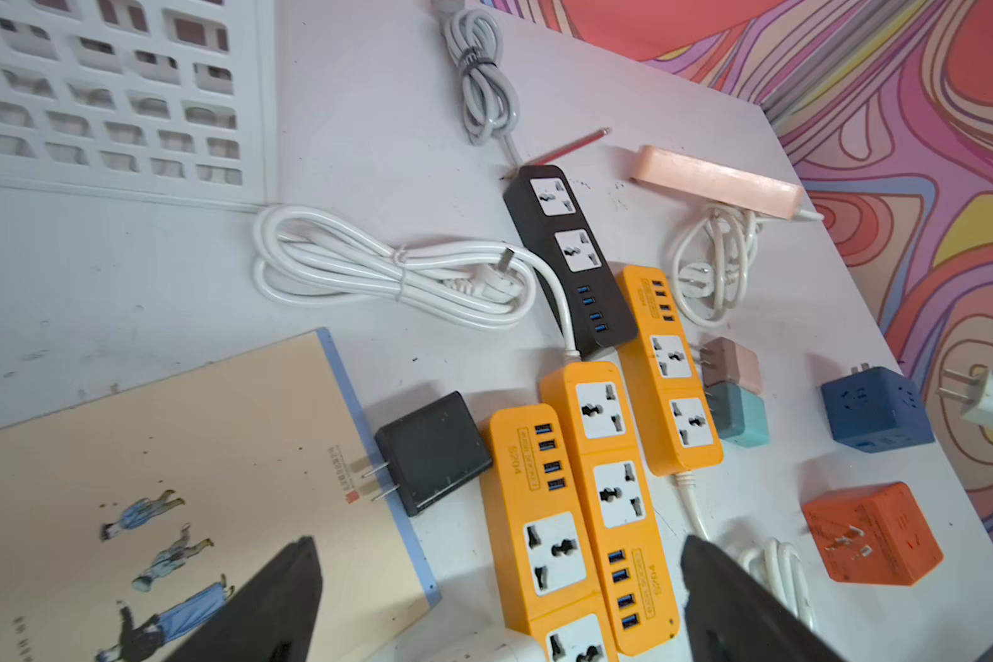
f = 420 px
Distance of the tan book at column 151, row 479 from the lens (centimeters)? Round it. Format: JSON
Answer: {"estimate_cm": 20}
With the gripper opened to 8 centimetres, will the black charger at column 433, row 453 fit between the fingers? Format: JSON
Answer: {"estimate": true}
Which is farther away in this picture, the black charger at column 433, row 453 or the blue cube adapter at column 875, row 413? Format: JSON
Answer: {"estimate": "blue cube adapter"}
